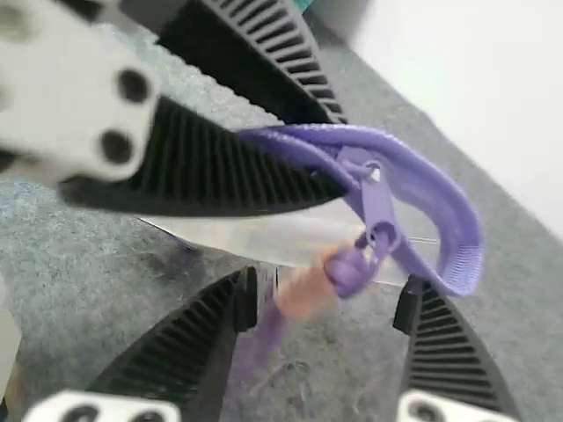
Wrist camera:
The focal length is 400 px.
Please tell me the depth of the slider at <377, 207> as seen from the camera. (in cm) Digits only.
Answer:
12.6
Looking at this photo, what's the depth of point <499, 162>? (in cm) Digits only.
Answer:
48.0
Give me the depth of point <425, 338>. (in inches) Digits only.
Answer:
3.8
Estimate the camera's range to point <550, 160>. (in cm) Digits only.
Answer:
43.5
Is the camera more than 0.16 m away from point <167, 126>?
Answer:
No
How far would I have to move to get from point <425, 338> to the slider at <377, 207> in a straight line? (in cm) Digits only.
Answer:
4.5
